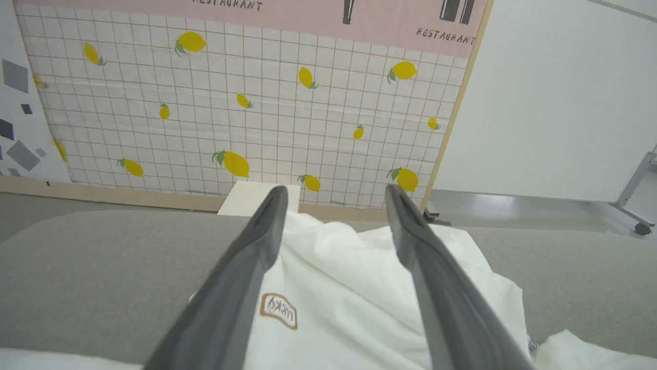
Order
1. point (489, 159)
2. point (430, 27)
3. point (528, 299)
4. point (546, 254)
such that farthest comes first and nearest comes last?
point (489, 159) → point (430, 27) → point (546, 254) → point (528, 299)

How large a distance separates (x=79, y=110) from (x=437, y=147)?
1137 millimetres

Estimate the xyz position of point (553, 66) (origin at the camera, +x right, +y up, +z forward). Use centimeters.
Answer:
(87.3, 41.6, 91.8)

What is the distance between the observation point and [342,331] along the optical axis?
21.2cm

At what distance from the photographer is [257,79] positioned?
0.737 meters

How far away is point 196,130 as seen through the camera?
0.798m

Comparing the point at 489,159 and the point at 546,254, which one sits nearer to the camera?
the point at 546,254

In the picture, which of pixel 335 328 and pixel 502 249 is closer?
pixel 335 328

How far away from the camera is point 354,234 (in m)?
0.262

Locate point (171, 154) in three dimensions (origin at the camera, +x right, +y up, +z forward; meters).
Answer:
(-0.504, 0.070, 0.833)

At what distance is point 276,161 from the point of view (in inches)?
33.77

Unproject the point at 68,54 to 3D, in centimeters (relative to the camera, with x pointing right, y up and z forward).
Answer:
(-71.4, 33.9, 67.4)

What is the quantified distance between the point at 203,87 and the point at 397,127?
23.81 inches

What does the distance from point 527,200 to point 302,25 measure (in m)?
1.322

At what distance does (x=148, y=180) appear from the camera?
0.874 m

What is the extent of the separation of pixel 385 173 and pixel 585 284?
616mm

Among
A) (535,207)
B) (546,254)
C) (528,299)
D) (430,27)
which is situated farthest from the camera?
(535,207)

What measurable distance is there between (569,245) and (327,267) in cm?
43.1

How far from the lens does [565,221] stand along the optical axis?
1.183 metres

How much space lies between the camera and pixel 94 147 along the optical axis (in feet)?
2.648

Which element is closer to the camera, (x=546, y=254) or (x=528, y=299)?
(x=528, y=299)

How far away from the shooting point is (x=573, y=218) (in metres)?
1.208

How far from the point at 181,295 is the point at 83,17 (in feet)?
2.741
